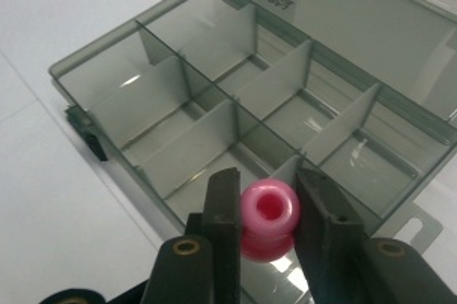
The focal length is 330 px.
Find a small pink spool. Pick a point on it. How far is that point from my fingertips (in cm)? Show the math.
Where the fingertips would meet: at (262, 199), depth ≈ 11.2 cm
Small pink spool: at (269, 202), depth ≈ 9.6 cm
Ahead = object depth - fingertip depth = 9.6 - 11.2 = -1.6 cm
Right of the fingertips ≈ 0.1 cm
Down from the fingertips ≈ 0.0 cm
Distance = sqrt(ahead^2 + right^2 + down^2) = sqrt((-1.6)^2 + 0.1^2 + 0.0^2) = 1.6 cm
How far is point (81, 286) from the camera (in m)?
0.177
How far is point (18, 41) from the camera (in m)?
0.271
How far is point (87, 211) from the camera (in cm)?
19.7
